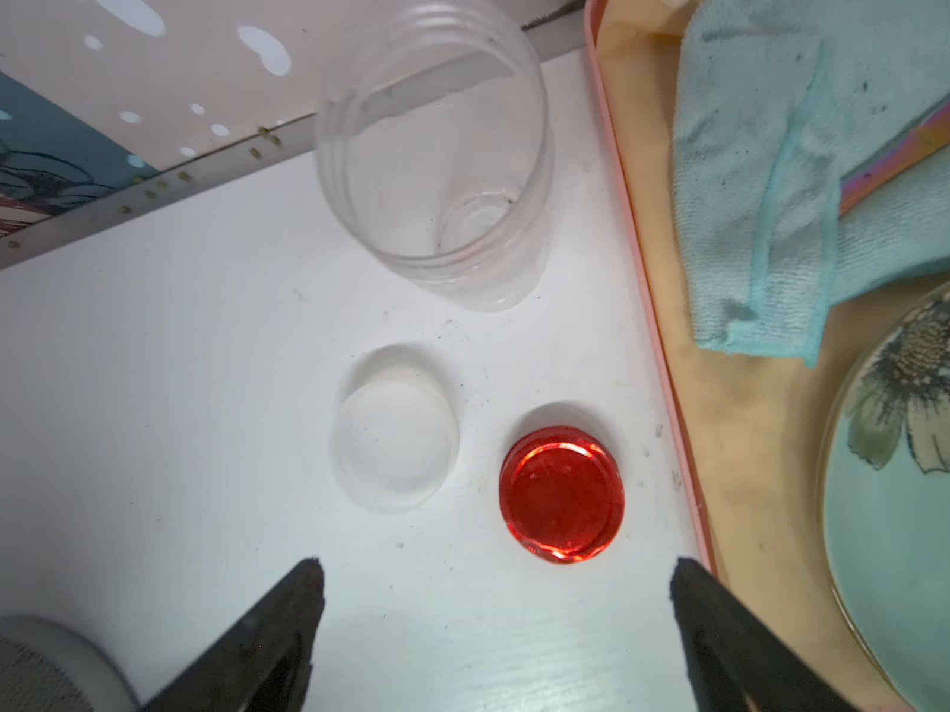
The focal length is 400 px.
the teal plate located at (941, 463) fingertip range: 21.6 cm
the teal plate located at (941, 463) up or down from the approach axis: down
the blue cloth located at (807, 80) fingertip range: 20.9 cm
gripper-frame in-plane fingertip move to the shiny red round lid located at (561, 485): right: 3.2 cm; down: 5.7 cm
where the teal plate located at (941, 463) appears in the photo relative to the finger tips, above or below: above
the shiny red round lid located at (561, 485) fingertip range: 11.1 cm
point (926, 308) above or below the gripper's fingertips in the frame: above
